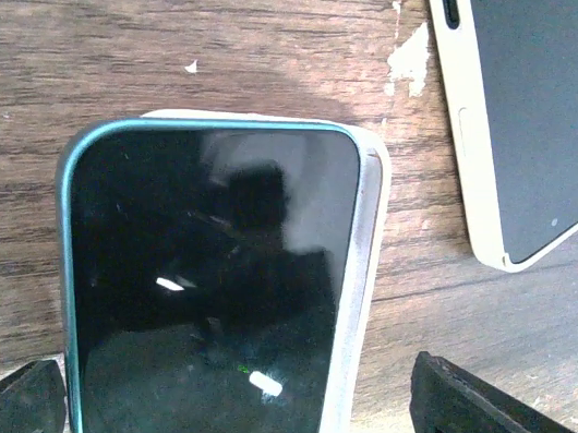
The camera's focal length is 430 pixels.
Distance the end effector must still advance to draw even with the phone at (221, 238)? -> around 0.017 metres
